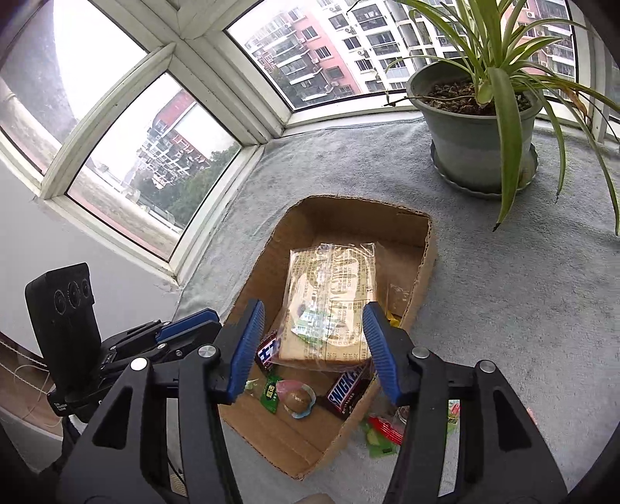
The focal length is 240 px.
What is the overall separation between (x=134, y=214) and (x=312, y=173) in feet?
1.263

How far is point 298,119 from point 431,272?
1.506 feet

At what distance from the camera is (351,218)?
0.258 meters

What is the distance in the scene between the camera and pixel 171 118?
415mm

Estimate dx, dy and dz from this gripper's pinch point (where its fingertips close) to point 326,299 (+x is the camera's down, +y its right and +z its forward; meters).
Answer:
(0.008, 0.011, 0.060)

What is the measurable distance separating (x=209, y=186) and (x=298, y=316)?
0.457 meters

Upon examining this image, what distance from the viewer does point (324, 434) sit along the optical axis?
18.1cm

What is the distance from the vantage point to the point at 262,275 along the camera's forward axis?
0.878 ft

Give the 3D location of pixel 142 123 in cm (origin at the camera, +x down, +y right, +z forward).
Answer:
(-26.2, -36.3, 37.0)

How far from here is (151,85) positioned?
349 mm

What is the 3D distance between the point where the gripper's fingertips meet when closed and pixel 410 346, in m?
0.063

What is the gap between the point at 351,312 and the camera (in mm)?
176

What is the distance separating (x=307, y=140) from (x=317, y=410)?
468mm

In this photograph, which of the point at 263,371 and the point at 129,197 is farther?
the point at 129,197

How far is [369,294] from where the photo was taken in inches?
7.08

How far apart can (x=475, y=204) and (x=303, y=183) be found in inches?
10.64

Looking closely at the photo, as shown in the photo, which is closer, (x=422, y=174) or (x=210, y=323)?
(x=210, y=323)

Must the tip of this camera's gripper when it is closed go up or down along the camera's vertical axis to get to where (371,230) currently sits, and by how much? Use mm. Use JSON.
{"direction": "up", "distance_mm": 52}

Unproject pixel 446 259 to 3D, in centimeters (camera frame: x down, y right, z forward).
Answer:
(1.4, 13.7, 21.3)

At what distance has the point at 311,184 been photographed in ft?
1.254

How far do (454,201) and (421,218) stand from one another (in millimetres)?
92

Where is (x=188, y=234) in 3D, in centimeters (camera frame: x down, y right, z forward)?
(-2.4, -27.6, 49.1)

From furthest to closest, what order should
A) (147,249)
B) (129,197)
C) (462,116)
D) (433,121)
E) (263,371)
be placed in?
1. (147,249)
2. (129,197)
3. (263,371)
4. (433,121)
5. (462,116)

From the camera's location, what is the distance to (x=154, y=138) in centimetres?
40.2

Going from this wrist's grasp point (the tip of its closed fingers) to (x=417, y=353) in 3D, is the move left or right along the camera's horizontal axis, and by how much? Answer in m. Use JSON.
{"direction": "right", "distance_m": 0.036}

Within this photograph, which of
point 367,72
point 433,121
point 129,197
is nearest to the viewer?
point 433,121

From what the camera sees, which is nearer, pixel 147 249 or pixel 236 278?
pixel 236 278
